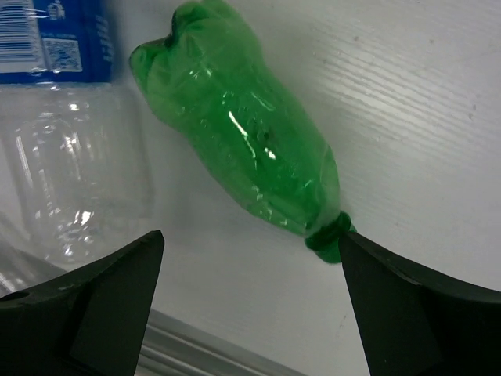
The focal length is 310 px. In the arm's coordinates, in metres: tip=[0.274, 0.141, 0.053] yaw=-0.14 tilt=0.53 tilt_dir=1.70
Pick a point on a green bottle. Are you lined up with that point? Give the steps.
Green bottle: pixel (250, 150)
Going straight down, the gripper lands at: (258, 215)
Offset right in the image ≈ -0.002 m
Offset up in the image ≈ 0.039 m
Image right, in the arm's axes = (cos(yaw), sin(yaw)) = (cos(-0.14), sin(-0.14)) = (0.990, -0.140)
Image up, in the arm's axes = (-sin(yaw), cos(yaw)) = (0.140, 0.990)
Move = offset right × image right + offset up × image up = -0.002 × (0.990, -0.140) + 0.039 × (0.140, 0.990) = (0.003, 0.039) m
New position = tip + move = (0.274, 0.141) + (0.003, 0.039) = (0.277, 0.180) m
Length of the move = √(0.003² + 0.039²) = 0.039 m
Lined up (within 0.02 m)? 0.039 ≥ 0.02, so no
